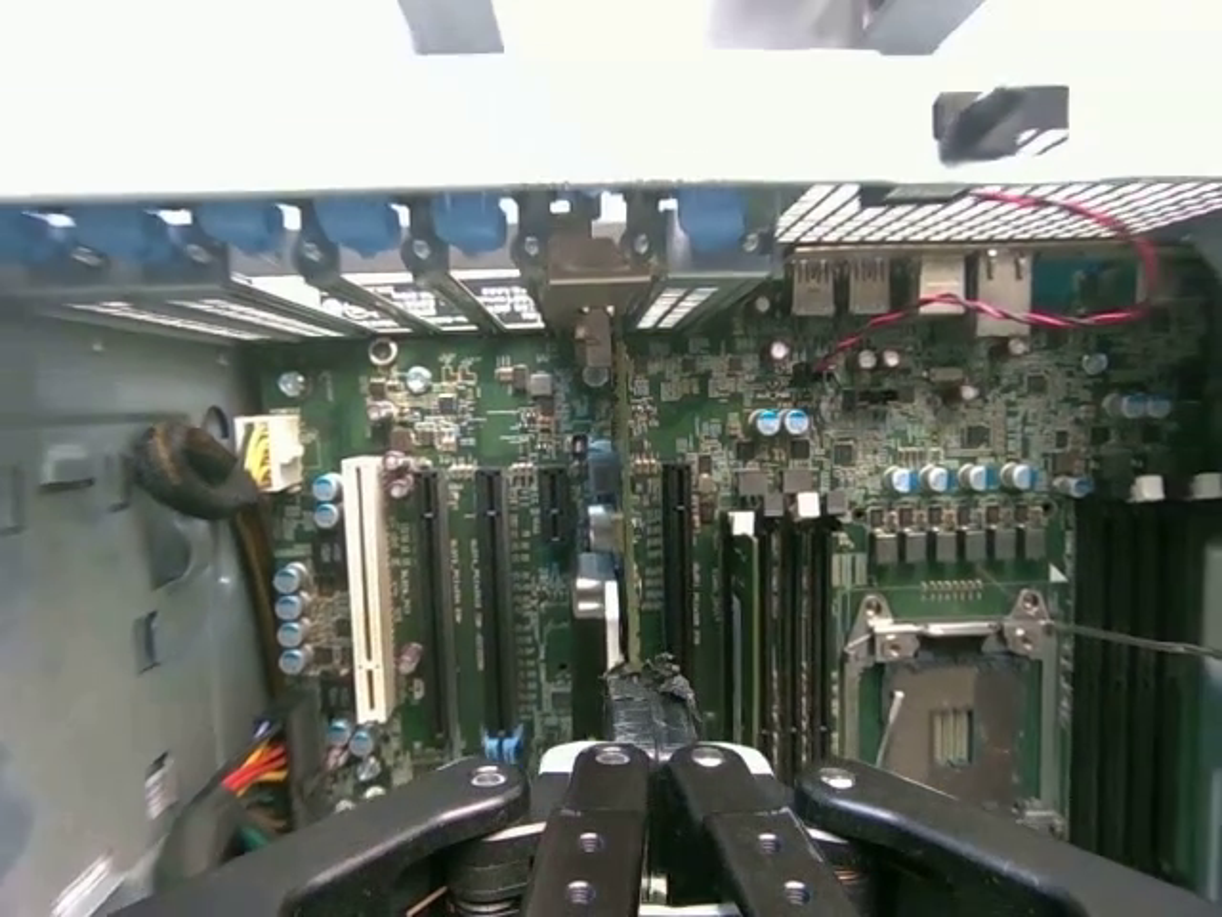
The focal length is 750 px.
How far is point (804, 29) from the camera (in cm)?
26.0
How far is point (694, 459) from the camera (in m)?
0.253
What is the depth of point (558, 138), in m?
0.098
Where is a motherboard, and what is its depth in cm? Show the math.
Pixel: (816, 524)
Endpoints: (277, 541), (1072, 541)
Span in pixels = 1072 - 277 = 795 px
Actual span ≈ 27.2 cm
Distance from the camera = focal length · actual span / span in pixels = 750 · 27.2 / 795 = 25.7 cm
